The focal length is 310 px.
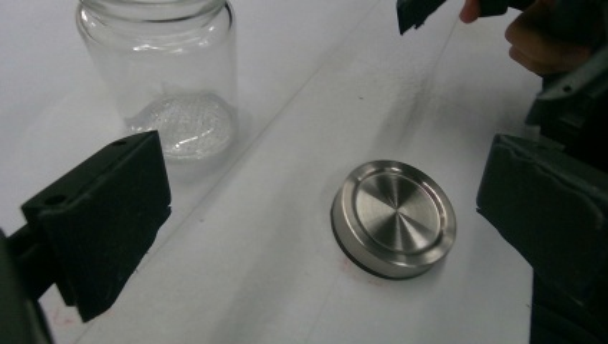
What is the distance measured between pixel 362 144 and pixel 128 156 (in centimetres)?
18.5

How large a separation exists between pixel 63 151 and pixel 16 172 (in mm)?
26

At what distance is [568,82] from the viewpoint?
13.1cm

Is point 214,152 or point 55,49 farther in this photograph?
point 55,49

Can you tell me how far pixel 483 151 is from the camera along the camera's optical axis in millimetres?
253

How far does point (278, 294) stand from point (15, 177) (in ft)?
0.55

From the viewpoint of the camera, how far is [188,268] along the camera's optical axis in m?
0.16

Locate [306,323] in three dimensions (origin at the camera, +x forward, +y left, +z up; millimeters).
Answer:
(157, -2, -77)

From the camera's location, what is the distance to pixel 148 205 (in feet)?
0.25

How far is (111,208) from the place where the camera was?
0.212 feet

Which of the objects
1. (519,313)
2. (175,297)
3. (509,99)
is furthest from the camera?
(509,99)

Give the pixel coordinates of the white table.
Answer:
[274,287]

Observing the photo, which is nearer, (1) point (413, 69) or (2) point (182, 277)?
(2) point (182, 277)

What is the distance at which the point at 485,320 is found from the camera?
0.17 m

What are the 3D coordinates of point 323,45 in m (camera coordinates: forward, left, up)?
(0.302, -0.020, 0.123)

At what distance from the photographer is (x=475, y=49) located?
0.35 meters

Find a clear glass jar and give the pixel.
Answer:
(168, 79)

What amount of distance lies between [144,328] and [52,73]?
0.662 feet

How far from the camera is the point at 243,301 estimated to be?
0.16 meters

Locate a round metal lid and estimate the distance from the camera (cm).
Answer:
(393,215), 18.0 cm
